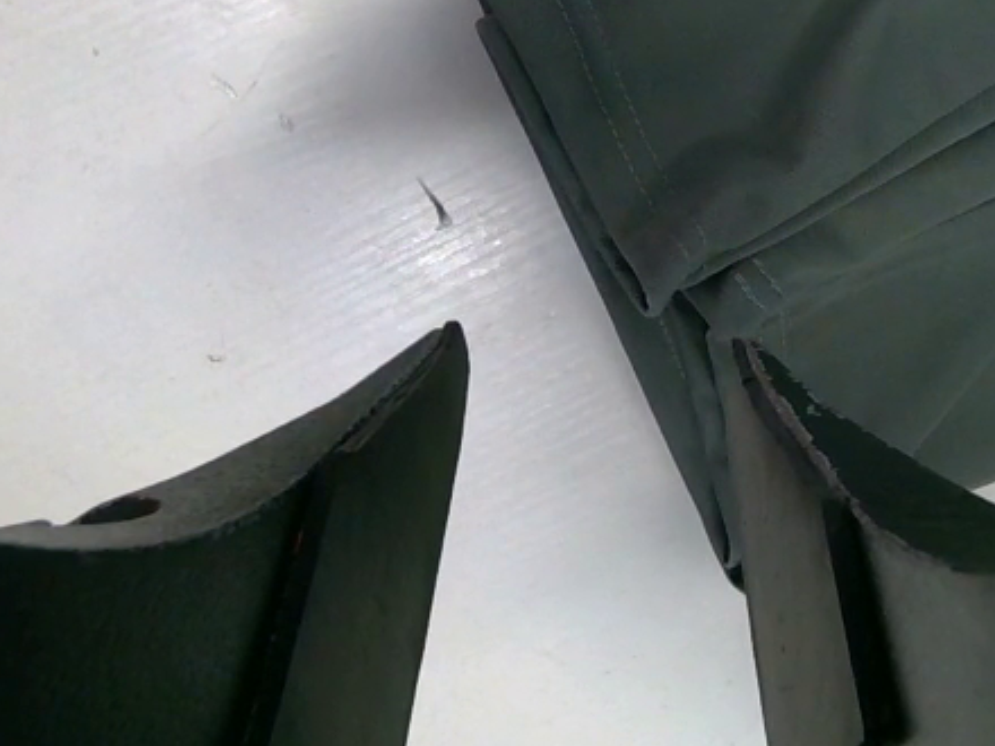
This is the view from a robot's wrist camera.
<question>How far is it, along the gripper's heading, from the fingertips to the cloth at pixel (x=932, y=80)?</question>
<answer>About 97 mm along the axis.</answer>
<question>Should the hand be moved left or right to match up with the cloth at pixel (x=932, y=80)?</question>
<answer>Right.</answer>
